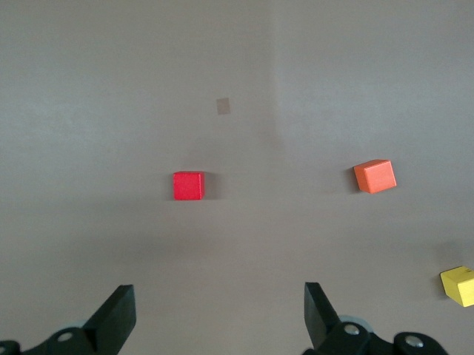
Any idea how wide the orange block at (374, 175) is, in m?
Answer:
0.065 m
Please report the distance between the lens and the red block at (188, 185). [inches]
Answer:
19.9 in
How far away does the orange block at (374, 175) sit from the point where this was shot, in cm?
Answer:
50.5 cm
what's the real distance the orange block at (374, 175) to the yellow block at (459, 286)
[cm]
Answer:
26.8 cm
